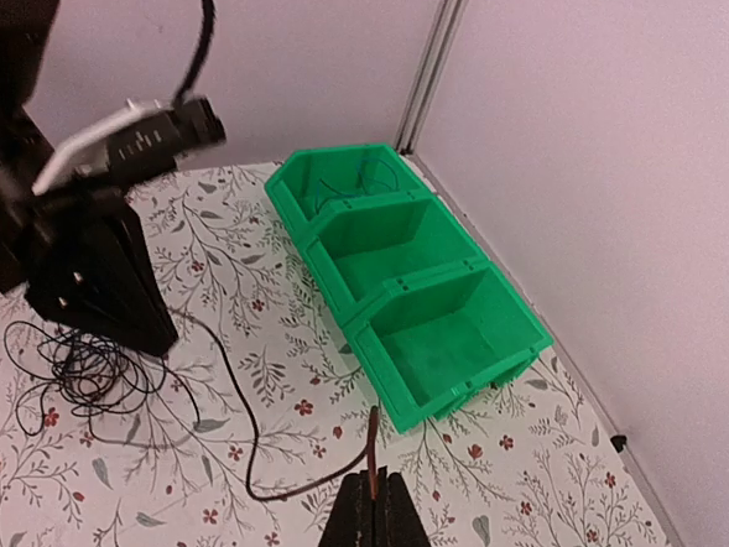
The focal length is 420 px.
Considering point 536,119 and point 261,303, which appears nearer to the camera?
point 261,303

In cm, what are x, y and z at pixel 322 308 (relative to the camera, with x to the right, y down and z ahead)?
(-4.7, 3.9, 46.8)

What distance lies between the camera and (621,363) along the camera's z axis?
1.459ft

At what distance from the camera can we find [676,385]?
375 mm

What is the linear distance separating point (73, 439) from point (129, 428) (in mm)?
57

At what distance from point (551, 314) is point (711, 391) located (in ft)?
0.815

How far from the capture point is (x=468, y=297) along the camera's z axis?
0.494 m

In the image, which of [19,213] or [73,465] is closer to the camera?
[19,213]

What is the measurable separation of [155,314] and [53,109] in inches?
19.51

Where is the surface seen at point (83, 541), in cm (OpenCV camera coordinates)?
(-23.1, 22.0, 24.4)

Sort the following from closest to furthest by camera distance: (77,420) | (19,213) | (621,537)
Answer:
(19,213) < (77,420) < (621,537)

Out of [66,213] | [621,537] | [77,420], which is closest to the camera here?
[66,213]

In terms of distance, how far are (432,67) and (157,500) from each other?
2.345 feet

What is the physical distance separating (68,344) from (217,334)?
16.3 cm

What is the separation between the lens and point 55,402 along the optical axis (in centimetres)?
31.4

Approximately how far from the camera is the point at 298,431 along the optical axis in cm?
36.7

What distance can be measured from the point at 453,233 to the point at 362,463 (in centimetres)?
28.2

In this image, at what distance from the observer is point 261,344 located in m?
0.419

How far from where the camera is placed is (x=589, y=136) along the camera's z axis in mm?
441

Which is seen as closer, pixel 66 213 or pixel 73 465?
pixel 66 213

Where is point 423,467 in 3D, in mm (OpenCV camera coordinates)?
(56, 183, 367)

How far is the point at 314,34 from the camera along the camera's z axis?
0.559 m

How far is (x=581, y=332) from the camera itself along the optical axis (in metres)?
0.501
